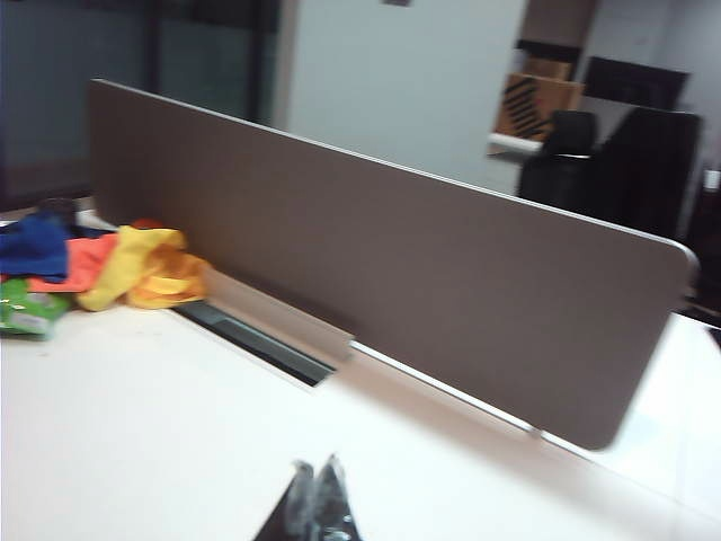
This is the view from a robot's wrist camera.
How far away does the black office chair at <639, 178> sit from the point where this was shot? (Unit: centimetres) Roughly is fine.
241 centimetres.
